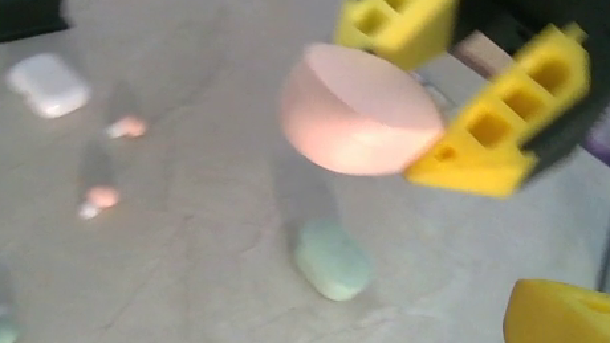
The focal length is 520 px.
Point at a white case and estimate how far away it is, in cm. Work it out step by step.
Pixel: (55, 92)
Edge pixels: (22, 61), (74, 110)
Apparent span = sqrt((74 - 22)^2 + (110 - 61)^2) = 71 px
Real span: about 5.6 cm
Depth = focal length * real span / apparent span = 520 * 5.6 / 71 = 41.0 cm
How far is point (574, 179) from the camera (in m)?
0.579
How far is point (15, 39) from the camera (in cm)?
44.4
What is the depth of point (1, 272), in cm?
30.4
